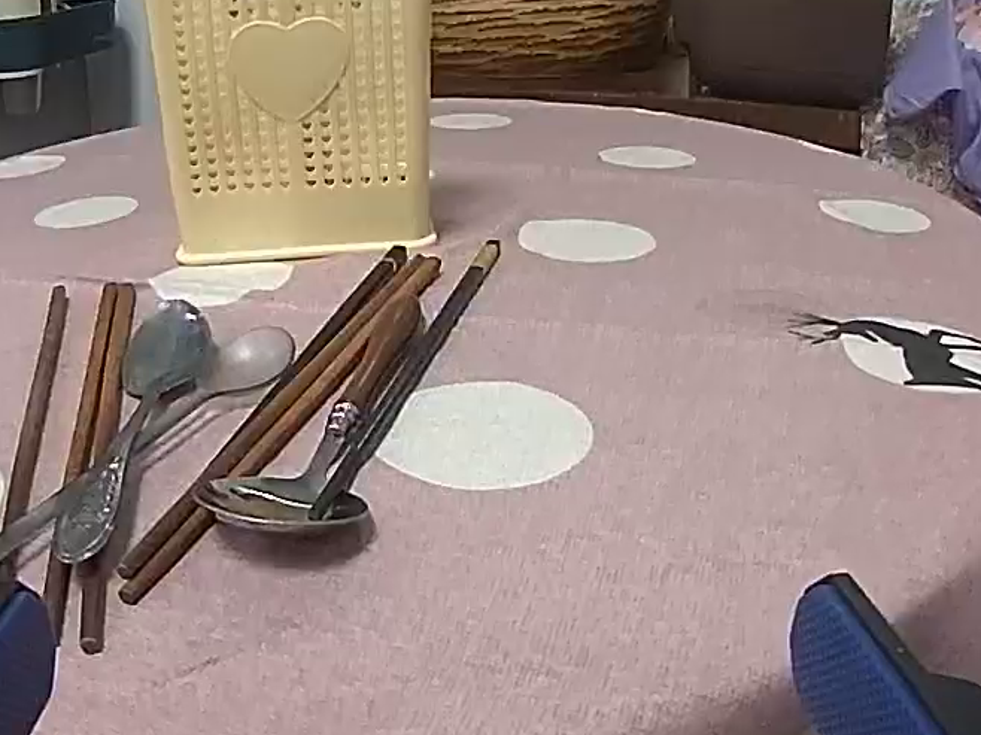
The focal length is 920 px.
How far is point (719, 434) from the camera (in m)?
0.283
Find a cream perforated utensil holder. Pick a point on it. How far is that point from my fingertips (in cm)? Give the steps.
Where the fingertips would meet: at (427, 577), depth ≈ 12.9 cm
Cream perforated utensil holder: at (288, 58), depth ≈ 41.6 cm
Forward = object depth - fingertip depth = 41.6 - 12.9 = 28.7 cm
Right of the fingertips ≈ -6.3 cm
Down from the fingertips ≈ -16.1 cm
Total distance = sqrt(forward^2 + right^2 + down^2) = sqrt(28.7^2 + (-6.3)^2 + (-16.1)^2) = 33.5 cm
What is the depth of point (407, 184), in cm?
44.8
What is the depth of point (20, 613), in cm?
10.0
